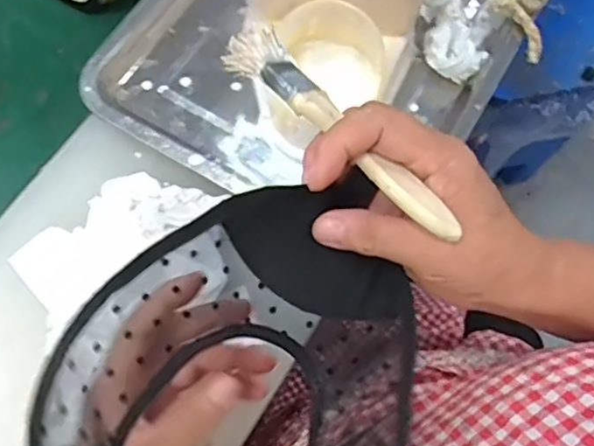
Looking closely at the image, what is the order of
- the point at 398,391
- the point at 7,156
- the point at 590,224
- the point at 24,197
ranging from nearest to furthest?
the point at 398,391 → the point at 24,197 → the point at 7,156 → the point at 590,224

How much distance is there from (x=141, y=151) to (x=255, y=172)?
0.093 m

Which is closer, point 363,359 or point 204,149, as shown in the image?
point 363,359

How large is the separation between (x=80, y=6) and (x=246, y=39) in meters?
0.367

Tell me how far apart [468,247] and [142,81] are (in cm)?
34.3

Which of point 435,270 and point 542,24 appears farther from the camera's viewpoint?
point 542,24

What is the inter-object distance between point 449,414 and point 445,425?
0.035 feet

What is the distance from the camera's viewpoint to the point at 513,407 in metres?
0.273

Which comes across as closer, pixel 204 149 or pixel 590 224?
pixel 204 149

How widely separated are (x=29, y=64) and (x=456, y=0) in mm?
397

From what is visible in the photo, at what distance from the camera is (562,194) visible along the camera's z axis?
1.362 metres

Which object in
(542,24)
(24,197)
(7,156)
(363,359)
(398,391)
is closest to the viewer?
(398,391)

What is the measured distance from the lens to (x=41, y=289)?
44.4 cm

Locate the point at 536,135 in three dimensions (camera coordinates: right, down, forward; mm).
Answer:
(415, -150, 1048)

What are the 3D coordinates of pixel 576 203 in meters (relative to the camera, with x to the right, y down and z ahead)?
(0.631, -0.044, 1.362)

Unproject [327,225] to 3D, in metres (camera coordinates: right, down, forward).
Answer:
(0.015, 0.001, 0.294)

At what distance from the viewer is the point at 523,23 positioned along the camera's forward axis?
0.519m

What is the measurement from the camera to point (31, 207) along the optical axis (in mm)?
469

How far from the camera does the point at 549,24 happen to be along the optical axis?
97.0cm

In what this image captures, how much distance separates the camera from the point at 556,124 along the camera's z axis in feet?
3.328

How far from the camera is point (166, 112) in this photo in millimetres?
505

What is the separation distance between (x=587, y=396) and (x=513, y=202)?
121.2 cm

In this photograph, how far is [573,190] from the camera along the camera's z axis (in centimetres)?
134.8
